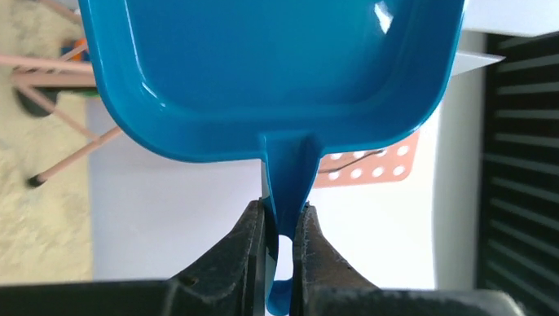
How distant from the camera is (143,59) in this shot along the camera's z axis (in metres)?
0.12

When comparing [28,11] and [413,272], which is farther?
[413,272]

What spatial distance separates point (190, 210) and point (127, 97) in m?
0.83

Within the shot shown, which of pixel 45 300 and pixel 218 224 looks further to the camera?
pixel 218 224

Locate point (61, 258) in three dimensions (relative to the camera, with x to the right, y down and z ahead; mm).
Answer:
(-441, 204, 738)

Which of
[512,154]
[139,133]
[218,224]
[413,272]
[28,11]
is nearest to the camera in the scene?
[139,133]

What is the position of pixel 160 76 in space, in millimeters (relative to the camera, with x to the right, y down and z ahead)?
(-42, -29, 125)

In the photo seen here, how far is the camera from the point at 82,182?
82.9 cm

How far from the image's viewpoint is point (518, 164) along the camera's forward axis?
1.97 metres

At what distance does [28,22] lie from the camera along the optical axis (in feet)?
2.08

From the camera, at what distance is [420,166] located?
96.2cm

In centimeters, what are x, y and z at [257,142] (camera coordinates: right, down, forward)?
(-0.7, -0.5, 12.3)

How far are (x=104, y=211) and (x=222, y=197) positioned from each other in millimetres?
285

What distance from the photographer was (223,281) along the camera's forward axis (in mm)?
71

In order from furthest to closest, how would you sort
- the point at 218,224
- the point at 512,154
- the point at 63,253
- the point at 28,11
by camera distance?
the point at 512,154 > the point at 218,224 > the point at 63,253 > the point at 28,11

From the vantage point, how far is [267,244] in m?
0.11

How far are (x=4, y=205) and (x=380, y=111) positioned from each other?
0.65 meters

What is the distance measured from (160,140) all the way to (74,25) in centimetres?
83.7

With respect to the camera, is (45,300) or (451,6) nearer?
(45,300)

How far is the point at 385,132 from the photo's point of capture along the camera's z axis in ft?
0.41

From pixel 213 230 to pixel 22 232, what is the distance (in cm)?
40.7

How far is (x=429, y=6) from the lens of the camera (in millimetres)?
124
